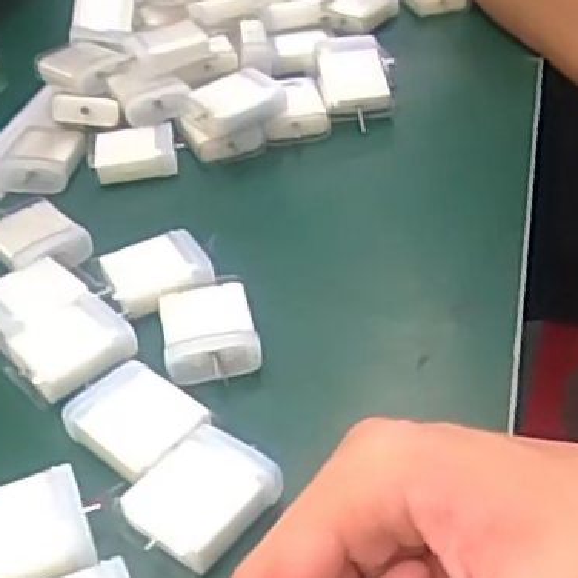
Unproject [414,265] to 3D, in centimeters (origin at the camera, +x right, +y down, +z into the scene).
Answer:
(6.4, -1.2, 49.4)

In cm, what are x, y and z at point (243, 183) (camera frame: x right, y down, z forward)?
(-2.7, -6.2, 55.8)

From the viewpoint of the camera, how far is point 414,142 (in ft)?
1.944

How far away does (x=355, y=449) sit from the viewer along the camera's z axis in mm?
245

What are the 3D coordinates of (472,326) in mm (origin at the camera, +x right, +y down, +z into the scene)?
(85, 17, 452)

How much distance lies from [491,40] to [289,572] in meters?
0.545

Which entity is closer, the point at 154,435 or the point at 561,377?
the point at 154,435

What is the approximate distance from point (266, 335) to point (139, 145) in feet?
0.612

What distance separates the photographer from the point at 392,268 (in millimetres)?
492

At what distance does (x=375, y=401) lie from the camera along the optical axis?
0.413 metres

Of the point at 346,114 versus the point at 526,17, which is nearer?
the point at 346,114

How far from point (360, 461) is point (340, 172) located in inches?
13.57

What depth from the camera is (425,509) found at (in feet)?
0.766

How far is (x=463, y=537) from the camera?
23.2 centimetres

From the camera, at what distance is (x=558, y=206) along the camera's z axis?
0.794 metres

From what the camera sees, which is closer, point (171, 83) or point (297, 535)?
point (297, 535)

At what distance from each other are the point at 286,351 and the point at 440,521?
0.205 metres

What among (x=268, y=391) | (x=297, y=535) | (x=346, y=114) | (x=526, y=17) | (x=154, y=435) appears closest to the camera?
(x=297, y=535)

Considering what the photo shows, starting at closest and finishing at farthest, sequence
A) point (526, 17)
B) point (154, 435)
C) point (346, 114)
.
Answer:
point (154, 435) → point (346, 114) → point (526, 17)

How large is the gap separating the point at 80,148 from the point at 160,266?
0.148 meters

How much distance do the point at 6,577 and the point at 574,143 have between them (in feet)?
1.861

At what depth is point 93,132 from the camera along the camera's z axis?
582 mm

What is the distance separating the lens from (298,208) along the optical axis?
535mm
